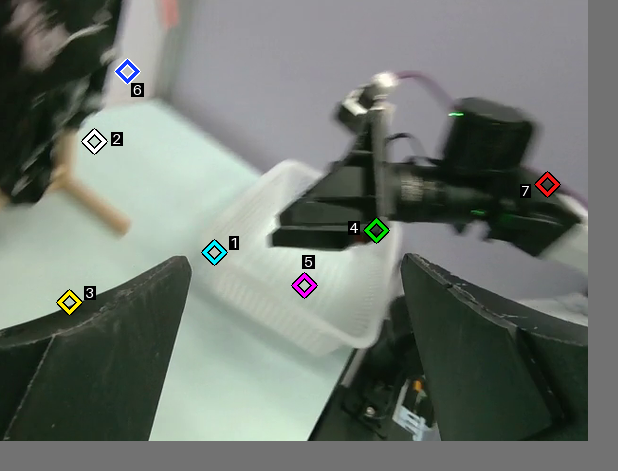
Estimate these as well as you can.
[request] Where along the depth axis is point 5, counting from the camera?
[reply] 24.6 in
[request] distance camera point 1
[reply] 19.1 in
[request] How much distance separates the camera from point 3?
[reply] 17.7 in
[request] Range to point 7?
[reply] 14.3 in
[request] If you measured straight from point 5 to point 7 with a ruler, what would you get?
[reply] 15.0 in
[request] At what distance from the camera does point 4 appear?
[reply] 12.6 in
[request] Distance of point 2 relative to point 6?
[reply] 9.0 in
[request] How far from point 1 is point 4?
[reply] 9.6 in
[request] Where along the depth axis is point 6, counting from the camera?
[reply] 32.7 in
